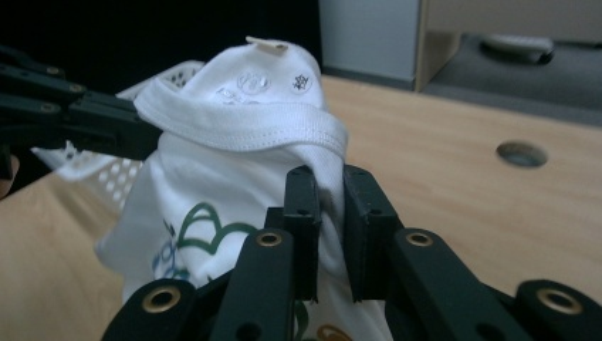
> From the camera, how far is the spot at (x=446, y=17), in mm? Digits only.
1083
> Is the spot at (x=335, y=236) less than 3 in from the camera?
no
